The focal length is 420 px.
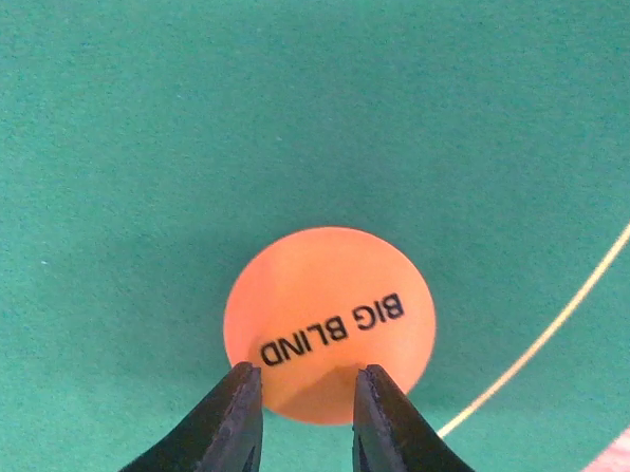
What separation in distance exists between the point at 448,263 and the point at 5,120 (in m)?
0.103

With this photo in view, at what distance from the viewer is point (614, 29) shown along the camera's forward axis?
9.0 centimetres

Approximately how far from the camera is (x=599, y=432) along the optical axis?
108 mm

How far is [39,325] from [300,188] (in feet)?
0.229

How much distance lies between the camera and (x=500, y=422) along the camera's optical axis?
0.106m

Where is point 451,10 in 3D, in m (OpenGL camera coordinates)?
(0.029, 0.048, -0.088)

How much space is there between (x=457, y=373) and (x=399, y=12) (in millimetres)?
85

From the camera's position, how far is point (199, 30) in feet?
0.283

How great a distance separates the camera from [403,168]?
0.306 feet

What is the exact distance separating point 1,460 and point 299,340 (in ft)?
0.271

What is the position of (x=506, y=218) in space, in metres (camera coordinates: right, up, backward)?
(0.045, 0.004, -0.097)

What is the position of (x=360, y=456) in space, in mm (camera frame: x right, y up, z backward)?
(9, -44, -81)

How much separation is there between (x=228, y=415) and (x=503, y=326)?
0.070 m

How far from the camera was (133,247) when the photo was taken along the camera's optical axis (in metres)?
0.094

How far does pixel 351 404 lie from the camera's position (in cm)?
9.6

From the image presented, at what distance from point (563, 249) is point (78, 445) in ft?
0.421

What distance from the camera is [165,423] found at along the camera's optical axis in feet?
0.333

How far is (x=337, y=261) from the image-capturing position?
0.093m
